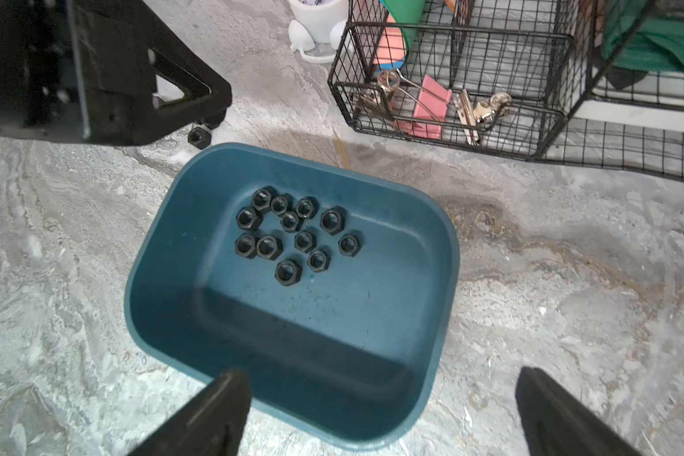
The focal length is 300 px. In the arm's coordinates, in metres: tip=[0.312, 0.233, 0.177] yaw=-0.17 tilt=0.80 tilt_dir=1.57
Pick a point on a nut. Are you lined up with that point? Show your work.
Nut: at (289, 271)
Spot straight below the gripper: (418, 347)
Error right in the picture ≈ -0.121 m
Error up in the picture ≈ 0.060 m
Picture right, in the arm's axes = (cos(yaw), sin(yaw)) = (cos(-0.17), sin(-0.17)) = (0.986, -0.169)
Picture up, in the arm's axes = (-sin(yaw), cos(yaw)) = (0.169, 0.986)
Move = error right × picture right + error up × picture up = -0.121 × (0.986, -0.169) + 0.060 × (0.169, 0.986) = (-0.109, 0.080) m
Goal = tip + move = (0.312, 0.233) + (-0.109, 0.080) = (0.203, 0.313) m
Length of the move = √((-0.109)² + 0.080²) = 0.135 m
Lined up (within 0.02 m)? 0.135 ≥ 0.02, so no
